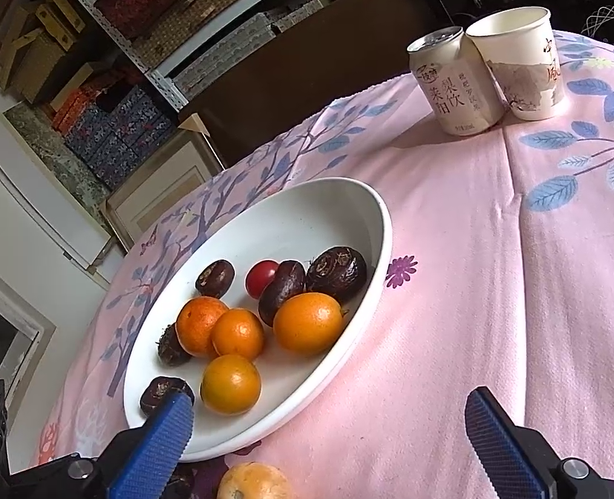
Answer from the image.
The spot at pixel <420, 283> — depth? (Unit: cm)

Approximately 21.7 centimetres.

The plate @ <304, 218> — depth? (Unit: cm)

Approximately 33.9 centimetres.

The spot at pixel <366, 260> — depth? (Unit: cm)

Approximately 24.6 centimetres.

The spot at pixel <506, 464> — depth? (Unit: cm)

Approximately 7.0 centimetres.

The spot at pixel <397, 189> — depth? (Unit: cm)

Approximately 30.4 centimetres.

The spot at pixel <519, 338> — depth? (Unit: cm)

Approximately 15.1 centimetres.

